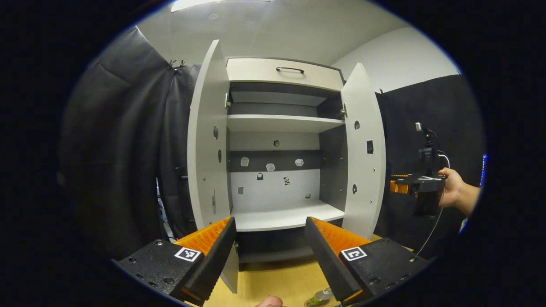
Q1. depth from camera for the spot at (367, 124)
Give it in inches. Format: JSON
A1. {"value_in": 15.7}

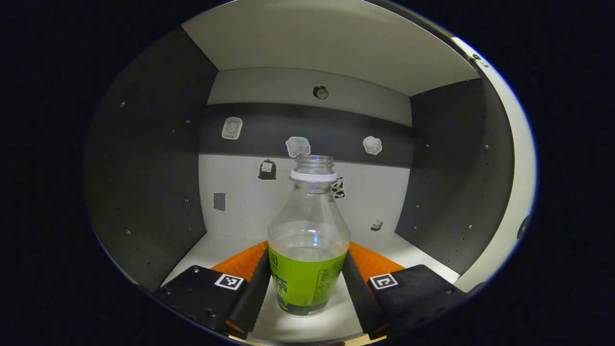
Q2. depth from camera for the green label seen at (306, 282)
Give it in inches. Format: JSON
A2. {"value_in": 3.5}

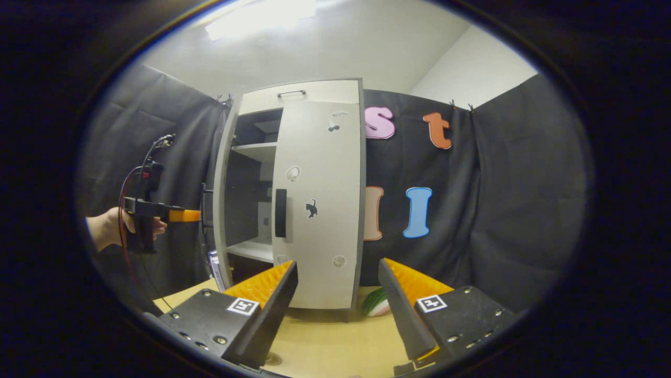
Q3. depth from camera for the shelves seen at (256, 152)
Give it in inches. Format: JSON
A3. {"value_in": 23.7}

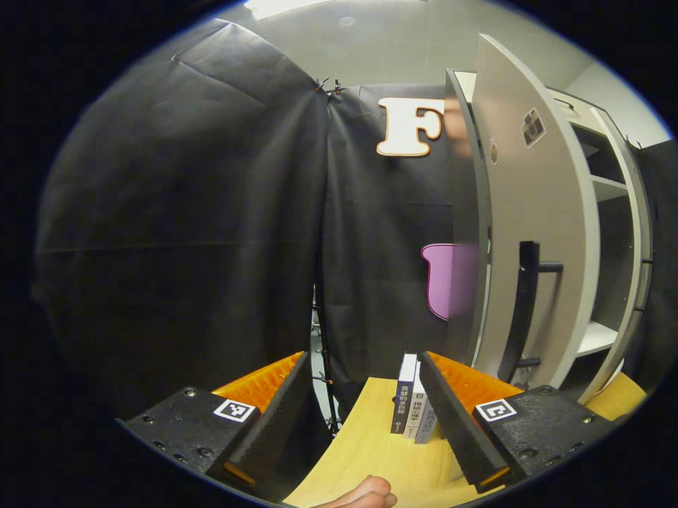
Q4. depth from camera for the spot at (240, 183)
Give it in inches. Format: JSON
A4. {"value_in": 15.5}

